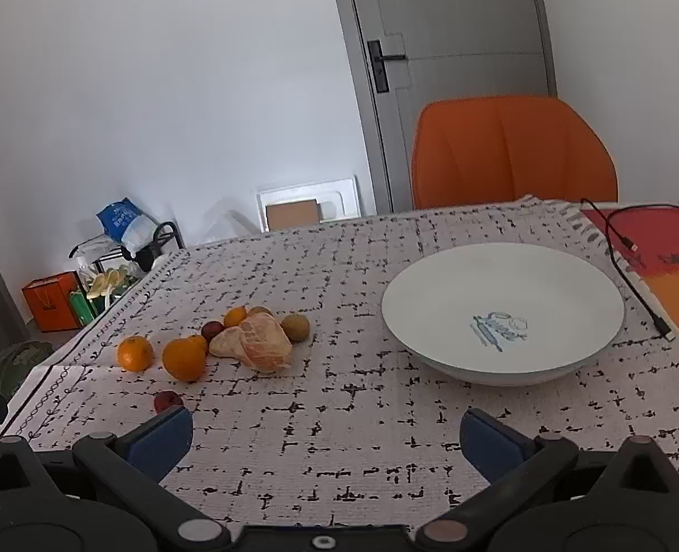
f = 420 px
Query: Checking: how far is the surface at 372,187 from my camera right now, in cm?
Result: Maybe 186.2cm.
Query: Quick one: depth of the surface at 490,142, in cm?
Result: It's 84.8cm away.
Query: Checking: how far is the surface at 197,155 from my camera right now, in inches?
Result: That's 73.6in.
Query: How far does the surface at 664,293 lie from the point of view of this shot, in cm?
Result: 34.6cm.
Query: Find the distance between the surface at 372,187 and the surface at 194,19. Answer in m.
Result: Just about 1.149m.
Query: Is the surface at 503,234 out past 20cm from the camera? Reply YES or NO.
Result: YES.
